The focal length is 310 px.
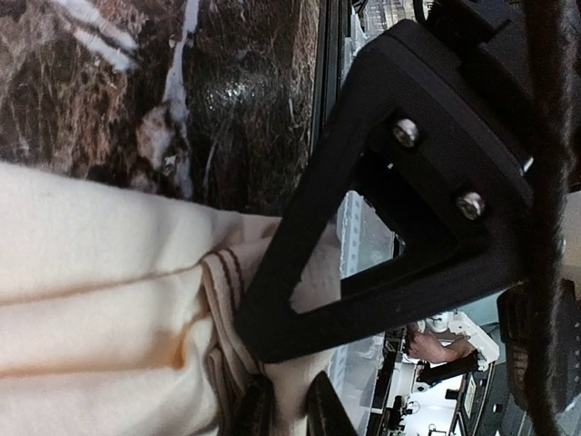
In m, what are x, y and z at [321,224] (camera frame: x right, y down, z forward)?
(0.008, 0.001, 0.066)

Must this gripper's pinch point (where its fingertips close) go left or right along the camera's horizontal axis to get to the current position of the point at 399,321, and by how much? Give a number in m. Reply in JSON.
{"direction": "right", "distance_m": 0.023}

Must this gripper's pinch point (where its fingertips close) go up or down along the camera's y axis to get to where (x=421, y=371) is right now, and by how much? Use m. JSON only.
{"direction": "down", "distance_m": 0.413}

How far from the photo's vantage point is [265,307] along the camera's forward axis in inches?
2.85

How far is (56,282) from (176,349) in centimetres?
3.1

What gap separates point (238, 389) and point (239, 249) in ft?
0.128

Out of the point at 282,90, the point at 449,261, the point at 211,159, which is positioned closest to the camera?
the point at 449,261

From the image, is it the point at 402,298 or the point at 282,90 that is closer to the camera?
the point at 402,298

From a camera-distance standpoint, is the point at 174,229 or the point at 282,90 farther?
the point at 282,90

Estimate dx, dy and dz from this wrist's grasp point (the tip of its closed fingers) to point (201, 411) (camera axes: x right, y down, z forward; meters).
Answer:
(-0.022, -0.007, -0.028)

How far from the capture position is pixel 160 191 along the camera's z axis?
6.9 cm

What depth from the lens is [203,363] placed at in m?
0.067

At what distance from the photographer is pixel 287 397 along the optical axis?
0.252 ft

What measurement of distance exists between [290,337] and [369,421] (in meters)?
0.722

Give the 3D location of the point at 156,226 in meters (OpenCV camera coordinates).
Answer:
(-0.025, 0.001, 0.059)

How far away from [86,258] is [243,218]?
0.055 meters

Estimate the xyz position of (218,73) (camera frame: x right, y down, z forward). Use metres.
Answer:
(-0.020, -0.044, 0.086)

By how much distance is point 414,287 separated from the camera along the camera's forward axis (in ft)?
0.200

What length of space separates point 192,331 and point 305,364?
0.109 ft

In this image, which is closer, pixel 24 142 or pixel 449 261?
pixel 24 142

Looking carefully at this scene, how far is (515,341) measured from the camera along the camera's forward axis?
93mm

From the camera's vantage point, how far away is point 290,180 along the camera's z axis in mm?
138

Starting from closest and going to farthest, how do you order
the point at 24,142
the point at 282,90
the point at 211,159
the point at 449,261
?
the point at 24,142 < the point at 449,261 < the point at 211,159 < the point at 282,90

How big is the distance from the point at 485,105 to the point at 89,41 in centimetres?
8.2

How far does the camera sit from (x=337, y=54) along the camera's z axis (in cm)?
20.4

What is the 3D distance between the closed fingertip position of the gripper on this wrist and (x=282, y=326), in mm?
36

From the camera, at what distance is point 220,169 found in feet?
0.296
